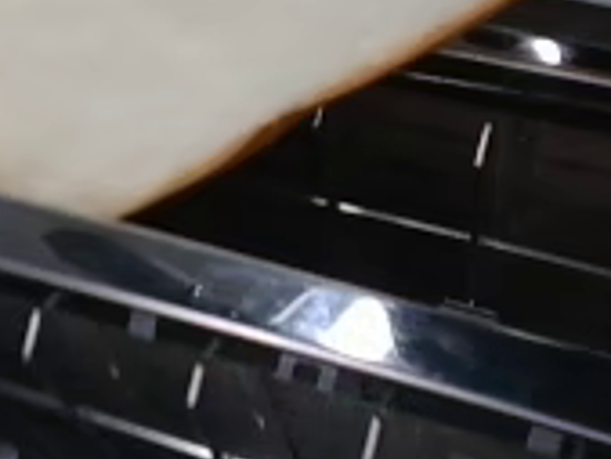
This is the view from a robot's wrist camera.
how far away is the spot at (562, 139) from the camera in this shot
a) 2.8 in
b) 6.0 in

b) 6.0 in

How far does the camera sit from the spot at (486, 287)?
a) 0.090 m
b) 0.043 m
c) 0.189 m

c) 0.189 m

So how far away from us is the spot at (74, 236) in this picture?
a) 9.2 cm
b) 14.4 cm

b) 14.4 cm

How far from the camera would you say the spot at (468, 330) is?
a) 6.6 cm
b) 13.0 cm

b) 13.0 cm

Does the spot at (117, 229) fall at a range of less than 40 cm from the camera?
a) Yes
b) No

a) Yes

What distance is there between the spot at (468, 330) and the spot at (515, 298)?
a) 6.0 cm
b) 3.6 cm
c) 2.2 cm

a) 6.0 cm

